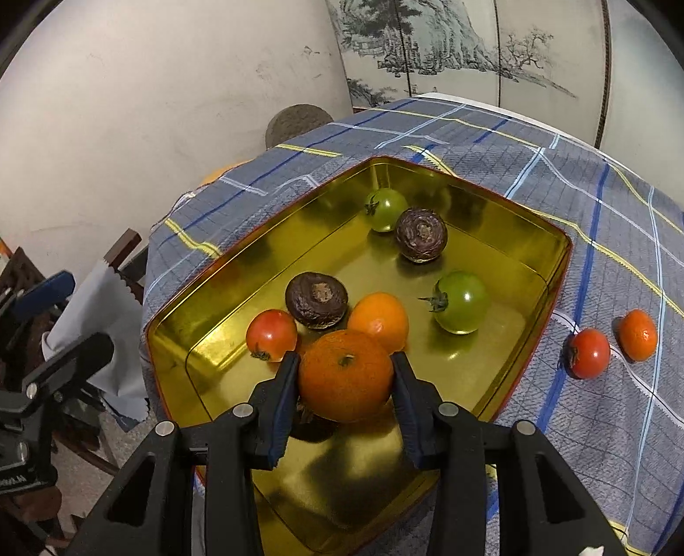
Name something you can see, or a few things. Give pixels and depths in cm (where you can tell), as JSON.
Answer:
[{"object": "mandarin", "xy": [346, 378], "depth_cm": 9.3}, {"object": "gold tin tray", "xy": [559, 264]}, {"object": "small orange fruit", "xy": [638, 334]}, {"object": "red tomato", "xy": [272, 334], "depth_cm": 14.9}]

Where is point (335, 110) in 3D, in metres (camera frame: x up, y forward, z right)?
(1.103, 1.528, -0.043)

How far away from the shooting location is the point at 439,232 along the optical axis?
180mm

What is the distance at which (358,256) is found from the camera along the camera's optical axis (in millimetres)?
212

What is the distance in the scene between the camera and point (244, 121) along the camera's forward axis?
1269 millimetres

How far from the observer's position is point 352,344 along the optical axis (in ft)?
0.34

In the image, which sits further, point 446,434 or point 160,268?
point 160,268

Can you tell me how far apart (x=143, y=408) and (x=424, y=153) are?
3.837ft

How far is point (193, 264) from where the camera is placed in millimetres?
194

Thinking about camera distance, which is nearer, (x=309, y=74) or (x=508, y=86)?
(x=508, y=86)

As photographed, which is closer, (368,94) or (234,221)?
(234,221)

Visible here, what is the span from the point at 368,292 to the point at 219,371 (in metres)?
0.12

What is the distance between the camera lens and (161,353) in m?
0.14

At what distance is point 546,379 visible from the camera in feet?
0.39

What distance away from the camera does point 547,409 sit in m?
0.11

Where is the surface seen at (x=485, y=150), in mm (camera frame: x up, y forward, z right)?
(144, 246, 159)

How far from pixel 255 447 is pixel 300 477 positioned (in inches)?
3.25

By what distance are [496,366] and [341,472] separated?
0.353ft
